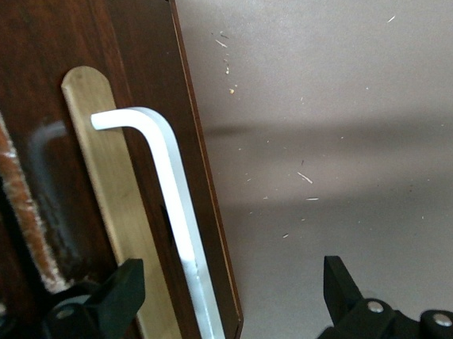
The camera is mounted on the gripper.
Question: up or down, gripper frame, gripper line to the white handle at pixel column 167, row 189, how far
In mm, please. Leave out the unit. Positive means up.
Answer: 48

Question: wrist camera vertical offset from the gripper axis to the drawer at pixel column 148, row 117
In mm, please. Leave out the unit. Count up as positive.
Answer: 80

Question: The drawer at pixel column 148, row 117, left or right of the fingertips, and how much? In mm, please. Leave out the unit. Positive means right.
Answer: -34

